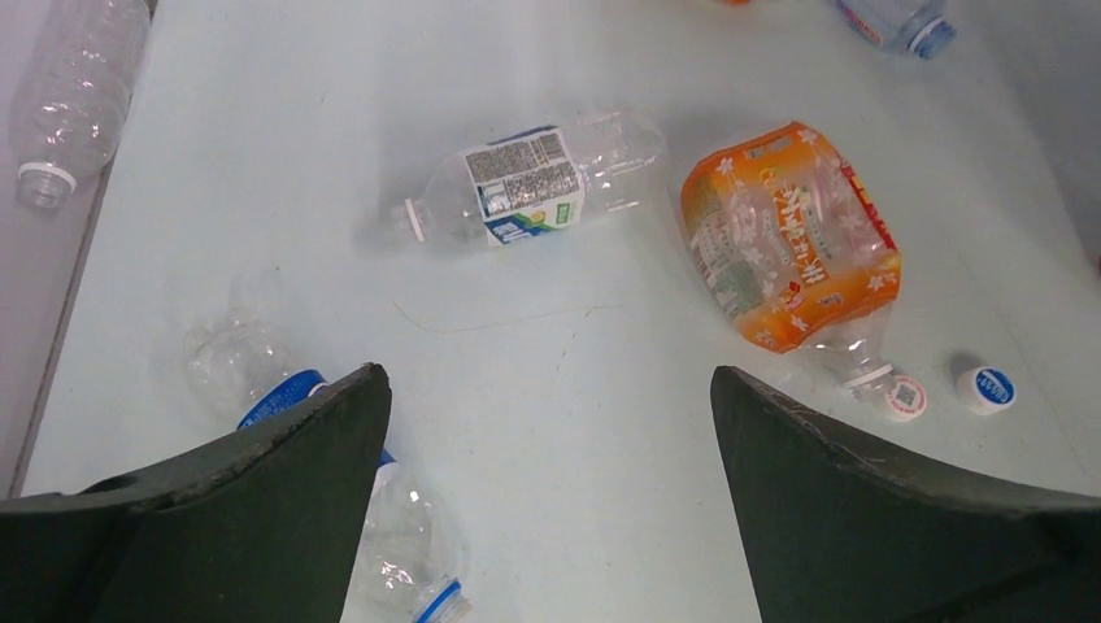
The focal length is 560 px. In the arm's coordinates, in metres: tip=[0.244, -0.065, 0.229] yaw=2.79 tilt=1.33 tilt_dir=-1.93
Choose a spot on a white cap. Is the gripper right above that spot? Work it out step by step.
White cap: at (984, 388)
Where the gripper would land: (546, 493)
Offset right in the picture ≈ 0.288 m
Offset up in the picture ≈ 0.061 m
Picture right, in the arm's axes = (cos(yaw), sin(yaw)) = (cos(2.79), sin(2.79)) = (-0.939, 0.344)
Picture up, in the arm's axes = (-sin(yaw), cos(yaw)) = (-0.344, -0.939)
Move = offset right × picture right + offset up × picture up = 0.288 × (-0.939, 0.344) + 0.061 × (-0.344, -0.939) = (-0.291, 0.042) m
Goal = tip + move = (0.244, -0.065) + (-0.291, 0.042) = (-0.047, -0.023) m
Length of the move = √((-0.291)² + 0.042²) = 0.294 m
Lined up (within 0.02 m)? 0.294 ≥ 0.02, so no
